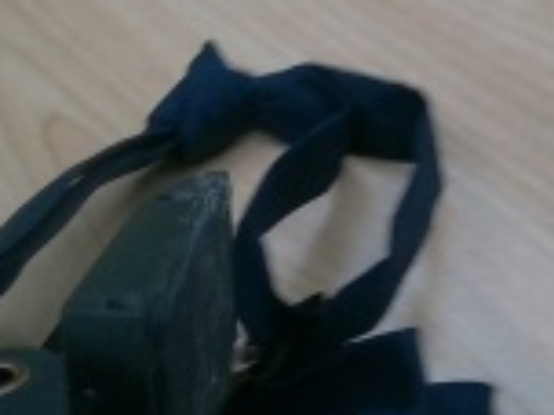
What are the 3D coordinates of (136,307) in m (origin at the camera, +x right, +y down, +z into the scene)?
(-0.012, 0.009, 0.072)

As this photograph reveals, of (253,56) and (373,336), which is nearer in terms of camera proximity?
(373,336)

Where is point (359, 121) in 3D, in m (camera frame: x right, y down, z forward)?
(0.017, -0.017, 0.160)

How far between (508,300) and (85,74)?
0.12 meters

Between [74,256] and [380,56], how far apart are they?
78mm

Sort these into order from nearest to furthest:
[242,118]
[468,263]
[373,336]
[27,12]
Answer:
[373,336] < [468,263] < [242,118] < [27,12]

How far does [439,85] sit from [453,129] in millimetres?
13

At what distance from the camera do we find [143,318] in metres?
0.07

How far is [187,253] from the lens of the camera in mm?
82

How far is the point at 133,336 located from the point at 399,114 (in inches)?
3.93

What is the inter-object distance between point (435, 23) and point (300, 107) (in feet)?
0.13

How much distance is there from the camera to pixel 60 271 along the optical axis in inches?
6.20

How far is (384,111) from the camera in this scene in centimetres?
16.0

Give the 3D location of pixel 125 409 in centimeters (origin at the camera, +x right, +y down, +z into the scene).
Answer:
(-1.3, 1.8, 7.2)

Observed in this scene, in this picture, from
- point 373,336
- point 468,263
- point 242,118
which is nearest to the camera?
point 373,336

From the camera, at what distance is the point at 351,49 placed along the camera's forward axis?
181 mm

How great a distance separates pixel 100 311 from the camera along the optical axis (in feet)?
0.23

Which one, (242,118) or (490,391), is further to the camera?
(242,118)

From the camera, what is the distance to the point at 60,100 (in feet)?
0.63

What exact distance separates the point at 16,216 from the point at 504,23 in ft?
0.37

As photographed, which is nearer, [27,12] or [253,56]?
[253,56]

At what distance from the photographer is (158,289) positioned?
7.4cm

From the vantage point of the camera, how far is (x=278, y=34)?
18.9 cm
